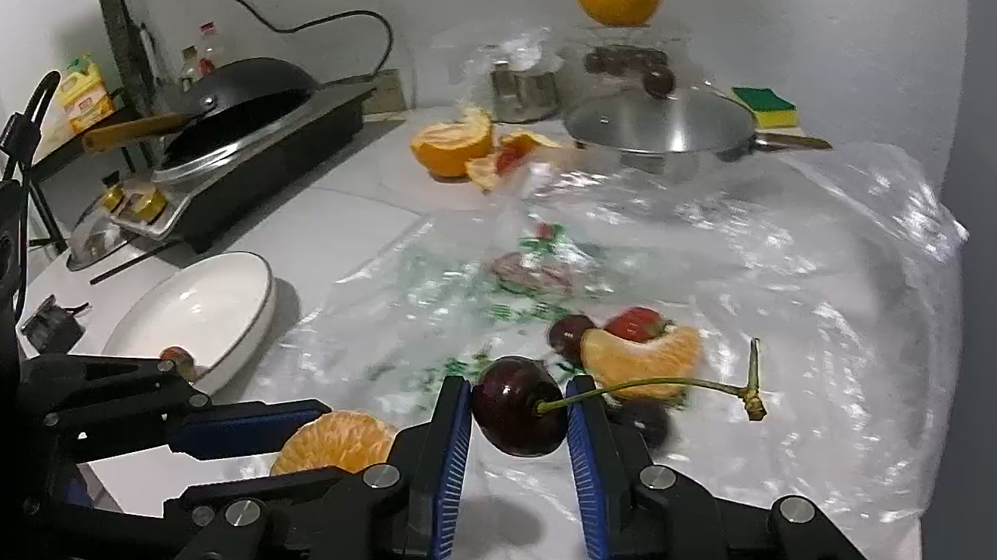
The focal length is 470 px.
Is the white plate at (214, 309)'s pixel x-coordinate greater than half the image width? no
Would the orange segment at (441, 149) need a longer hook than the dark cherry at (513, 384) to pull it in to the camera? yes
If you swept your eyes up from the bottom edge of the picture, which of the dark cherry at (513, 384) or the orange segment would you come to first? the dark cherry
